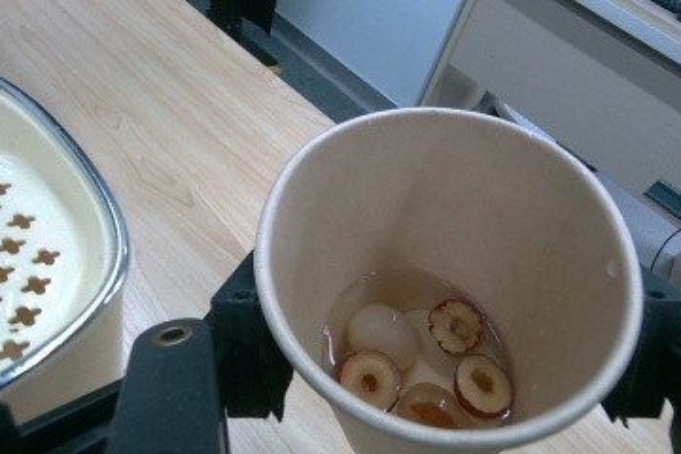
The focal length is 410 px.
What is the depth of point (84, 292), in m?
0.130
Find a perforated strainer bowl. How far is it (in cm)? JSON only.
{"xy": [59, 226], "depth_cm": 14.6}
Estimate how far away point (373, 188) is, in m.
0.110
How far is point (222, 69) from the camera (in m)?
0.433
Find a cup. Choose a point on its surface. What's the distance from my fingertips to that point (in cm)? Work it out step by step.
Where the fingertips would meet: pixel (427, 250), depth ≈ 11.2 cm
Cup: pixel (430, 190), depth ≈ 11.7 cm
Ahead = object depth - fingertip depth = 11.7 - 11.2 = 0.5 cm
Right of the fingertips ≈ 0.1 cm
Down from the fingertips ≈ -1.7 cm
Distance = √(ahead² + right² + down²) = √(0.5² + 0.1² + (-1.7)²) = 1.8 cm
